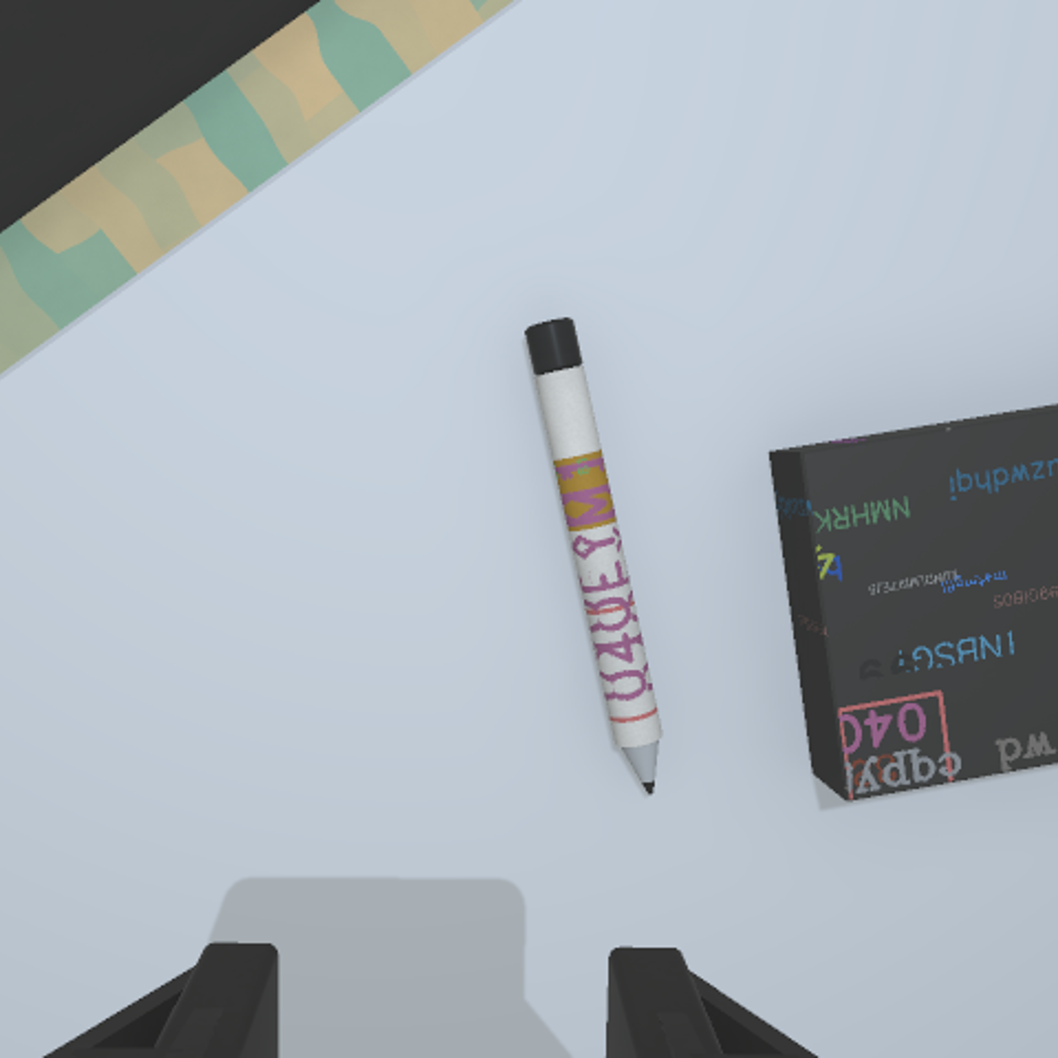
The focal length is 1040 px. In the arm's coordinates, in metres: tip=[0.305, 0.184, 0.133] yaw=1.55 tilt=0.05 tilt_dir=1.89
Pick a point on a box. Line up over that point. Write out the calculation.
Box: pixel (988, 591)
Spot straight below the gripper: (424, 633)
Error right in the image: about 0.157 m
Error up in the image: about 0.017 m
Image right, in the arm's axes = (cos(yaw), sin(yaw)) = (cos(1.55), sin(1.55)) = (0.021, 1.000)
Image up, in the arm's axes = (-sin(yaw), cos(yaw)) = (-1.000, 0.021)
Move = error right * image right + error up * image up = 0.157 * (0.021, 1.000) + 0.017 * (-1.000, 0.021) = (-0.014, 0.157) m
Goal = tip + move = (0.305, 0.184) + (-0.014, 0.157) = (0.291, 0.341) m
Length of the move = sqrt((-0.014)^2 + 0.157^2) = 0.158 m
Lined up before the move (within 0.02 m)? 0.158 >= 0.02, so no
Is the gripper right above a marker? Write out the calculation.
Marker: pixel (596, 543)
Spot straight below the gripper: (424, 633)
Error right in the image: about 0.048 m
Error up in the image: about 0.028 m
Image right, in the arm's axes = (cos(yaw), sin(yaw)) = (cos(1.55), sin(1.55)) = (0.021, 1.000)
Image up, in the arm's axes = (-sin(yaw), cos(yaw)) = (-1.000, 0.021)
Move = error right * image right + error up * image up = 0.048 * (0.021, 1.000) + 0.028 * (-1.000, 0.021) = (-0.027, 0.049) m
Goal = tip + move = (0.305, 0.184) + (-0.027, 0.049) = (0.278, 0.233) m
Length of the move = sqrt((-0.027)^2 + 0.049^2) = 0.056 m
Lined up (within 0.02 m)? 0.056 >= 0.02, so no
